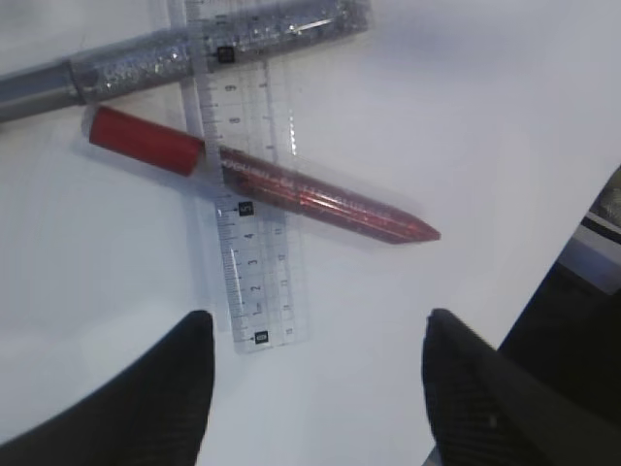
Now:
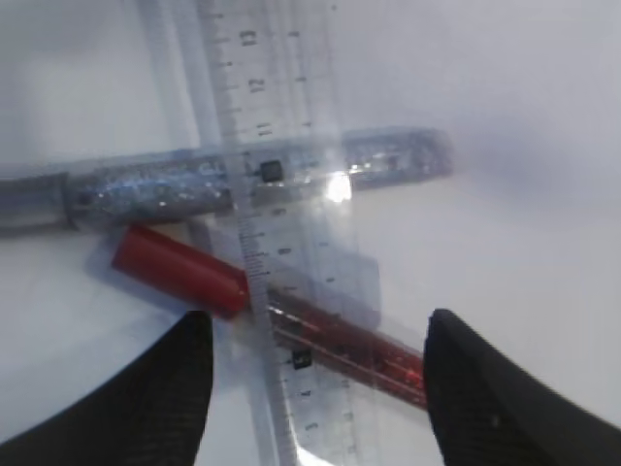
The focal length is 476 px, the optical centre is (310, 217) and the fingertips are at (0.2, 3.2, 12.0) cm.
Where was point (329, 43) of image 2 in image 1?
out of view
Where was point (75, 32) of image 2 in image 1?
out of view
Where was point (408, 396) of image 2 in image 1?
[336, 219]
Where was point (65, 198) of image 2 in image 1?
[73, 79]
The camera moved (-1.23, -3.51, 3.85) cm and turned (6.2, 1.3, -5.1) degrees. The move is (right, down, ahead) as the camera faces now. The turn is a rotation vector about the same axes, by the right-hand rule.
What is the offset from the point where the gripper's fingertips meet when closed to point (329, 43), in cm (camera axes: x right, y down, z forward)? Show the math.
Match in image 1: out of view, so can't triangulate
Depth by eye ≈ 12.5 cm
Right of the camera = (x − centre x) × depth ÷ focal length = (329 − 310) × 12.5 ÷ 476 = 0.5 cm
Down from the camera = (y − centre y) × depth ÷ focal length = (43 − 217) × 12.5 ÷ 476 = -4.6 cm
From the fingertips = (right, down, depth) − fingertips = (0.5, -4.6, 12.5) − (0.2, 3.2, 12.0) = (0.3, -7.8, 0.5) cm
Between the fingers? no
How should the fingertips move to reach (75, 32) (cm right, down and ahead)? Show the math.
Match in image 1: out of view, so can't triangulate
Depth by eye ≈ 11.1 cm
Right of the camera = (x − centre x) × depth ÷ focal length = (75 − 310) × 11.1 ÷ 476 = -5.5 cm
Down from the camera = (y − centre y) × depth ÷ focal length = (32 − 217) × 11.1 ÷ 476 = -4.3 cm
From the fingertips = (right, down, depth) − fingertips = (-5.5, -4.3, 11.1) − (0.2, 3.2, 12.0) = (-5.7, -7.5, -0.9) cm
Between the fingers? no
